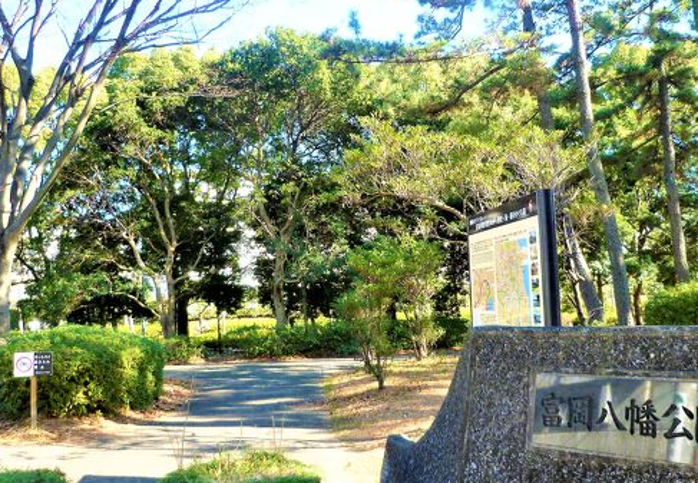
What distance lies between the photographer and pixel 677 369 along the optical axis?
8.86 ft

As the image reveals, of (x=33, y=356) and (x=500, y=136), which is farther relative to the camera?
(x=500, y=136)

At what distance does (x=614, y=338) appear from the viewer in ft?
9.59

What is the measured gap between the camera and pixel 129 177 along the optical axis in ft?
78.8

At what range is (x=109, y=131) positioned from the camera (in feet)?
75.2

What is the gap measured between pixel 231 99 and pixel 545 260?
723 inches

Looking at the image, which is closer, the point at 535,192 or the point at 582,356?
the point at 582,356

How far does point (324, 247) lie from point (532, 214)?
18457mm

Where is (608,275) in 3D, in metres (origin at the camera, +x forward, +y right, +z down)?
(26.54, 10.33, 1.37)

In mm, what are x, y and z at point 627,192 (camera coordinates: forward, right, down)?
(25229, 10552, -1850)

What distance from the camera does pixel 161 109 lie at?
75.6ft

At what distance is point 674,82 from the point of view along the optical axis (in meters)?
18.3

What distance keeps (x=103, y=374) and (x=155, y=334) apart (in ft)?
65.3

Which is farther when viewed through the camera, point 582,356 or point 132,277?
point 132,277

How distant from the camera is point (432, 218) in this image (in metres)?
18.1

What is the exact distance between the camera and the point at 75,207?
79.1ft

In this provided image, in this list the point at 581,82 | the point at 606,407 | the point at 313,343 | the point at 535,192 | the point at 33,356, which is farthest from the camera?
the point at 313,343

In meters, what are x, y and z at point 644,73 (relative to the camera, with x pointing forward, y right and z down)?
(17.77, 7.92, -4.50)

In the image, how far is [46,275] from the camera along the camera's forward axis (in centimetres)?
2366

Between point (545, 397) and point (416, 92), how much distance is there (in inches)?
529

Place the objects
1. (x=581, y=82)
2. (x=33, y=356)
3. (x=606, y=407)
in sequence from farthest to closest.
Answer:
(x=581, y=82)
(x=33, y=356)
(x=606, y=407)

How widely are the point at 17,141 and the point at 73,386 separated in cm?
659

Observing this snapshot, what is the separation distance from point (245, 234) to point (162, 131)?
539 centimetres
